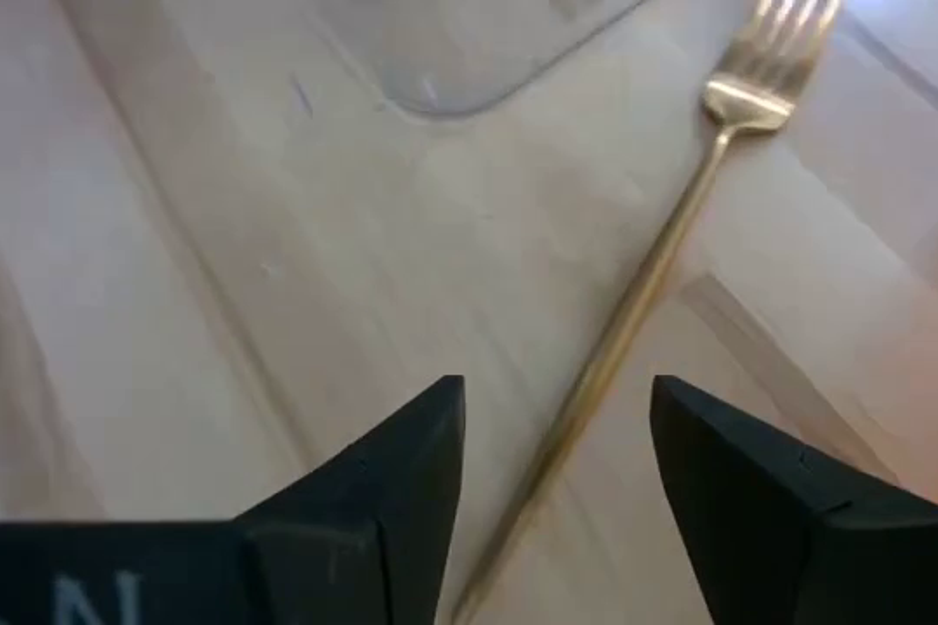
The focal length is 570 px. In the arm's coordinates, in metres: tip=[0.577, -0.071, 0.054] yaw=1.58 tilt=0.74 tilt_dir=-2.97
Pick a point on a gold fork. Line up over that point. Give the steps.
Gold fork: at (660, 280)
Spot straight below the gripper: (582, 440)
Error right in the image ~ 0.024 m
Error up in the image ~ 0.046 m
Image right, in the arm's axes = (cos(yaw), sin(yaw)) = (cos(1.58), sin(1.58)) = (-0.009, 1.000)
Image up, in the arm's axes = (-sin(yaw), cos(yaw)) = (-1.000, -0.009)
Move = error right * image right + error up * image up = 0.024 * (-0.009, 1.000) + 0.046 * (-1.000, -0.009) = (-0.046, 0.024) m
Target = tip + move = (0.577, -0.071) + (-0.046, 0.024) = (0.531, -0.047) m
Distance to move = sqrt((-0.046)**2 + 0.024**2) = 0.052 m
Lined up already (within 0.02 m)? 0.052 >= 0.02, so no
